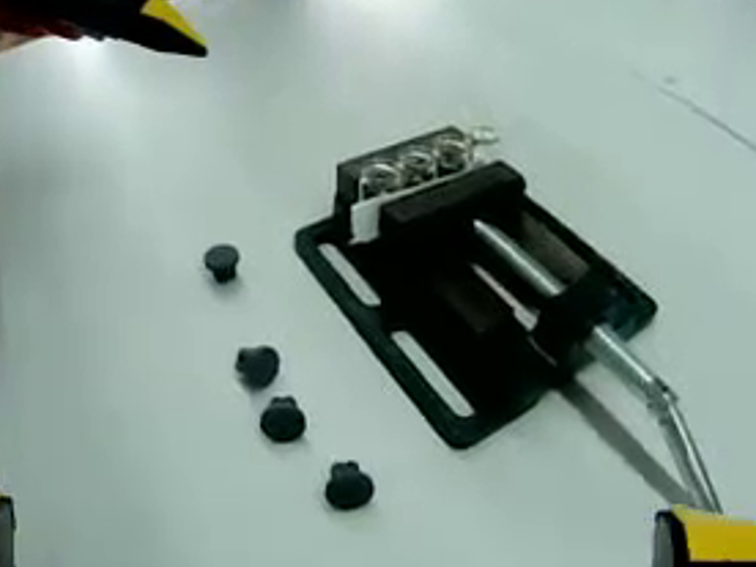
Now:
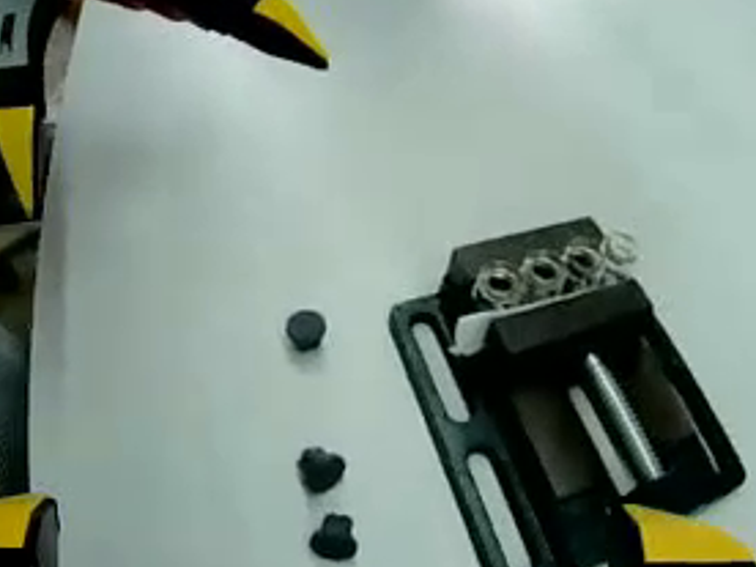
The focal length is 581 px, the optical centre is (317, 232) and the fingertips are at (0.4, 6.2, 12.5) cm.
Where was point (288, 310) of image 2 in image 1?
[204, 248]
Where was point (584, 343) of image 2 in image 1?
[468, 212]
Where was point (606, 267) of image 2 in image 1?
[475, 156]
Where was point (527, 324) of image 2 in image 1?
[412, 203]
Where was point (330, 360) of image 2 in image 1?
[247, 280]
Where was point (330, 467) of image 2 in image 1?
[264, 359]
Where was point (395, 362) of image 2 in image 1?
[307, 276]
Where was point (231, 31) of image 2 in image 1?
[122, 35]
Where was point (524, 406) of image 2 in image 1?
[427, 270]
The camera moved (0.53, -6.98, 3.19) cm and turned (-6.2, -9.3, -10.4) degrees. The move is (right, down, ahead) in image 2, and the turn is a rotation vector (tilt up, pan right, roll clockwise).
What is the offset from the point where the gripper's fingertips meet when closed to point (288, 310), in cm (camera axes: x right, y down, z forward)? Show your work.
In image 1: (204, 248)
Lens distortion: small
Corrected for the turn = (204, 248) rotated by (6.2, 9.3, 10.4) degrees = (304, 174)
Disparity in y = 174 - 310 = -136 px
Pixels from centre = 174 - 232 = -58 px
Depth = (focal length · move down - pixels from centre · move ahead) / disparity = (581 · (-6.98) - (-58) · 3.19) / (-136) = (-4055.38 - (-185.02)) / (-136) = -3870.36 / (-136) = 28.5 cm
Right of the camera = (x - centre x) · depth / focal length = (288 - 317) · 28.5 / 581 = -1.4 cm
Down from the camera = (y - centre y) · depth / focal length = (310 - 232) · 28.5 / 581 = 3.8 cm
From the fingertips = (right, down, depth) - fingertips = (-1.4, 3.8, 28.5) - (0.4, 6.2, 12.5) = (-1.8, -2.4, 16.0) cm
Is that point where the fingertips would close? no
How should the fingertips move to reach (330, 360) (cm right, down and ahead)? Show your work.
In image 1: (247, 280)
Lens distortion: small
Corrected for the turn = (247, 280) rotated by (6.2, 9.3, 10.4) degrees = (340, 212)
Disparity in y = 212 - 360 = -148 px
Pixels from centre = 212 - 232 = -20 px
Depth = (focal length · move down - pixels from centre · move ahead) / disparity = (581 · (-6.98) - (-20) · 3.19) / (-148) = (-4055.38 - (-63.8)) / (-148) = -3991.58 / (-148) = 27.0 cm
Right of the camera = (x - centre x) · depth / focal length = (330 - 317) · 27.0 / 581 = 0.6 cm
Down from the camera = (y - centre y) · depth / focal length = (360 - 232) · 27.0 / 581 = 5.9 cm
From the fingertips = (right, down, depth) - fingertips = (0.6, 5.9, 27.0) - (0.4, 6.2, 12.5) = (0.2, -0.3, 14.5) cm
Is that point where the fingertips would close? no
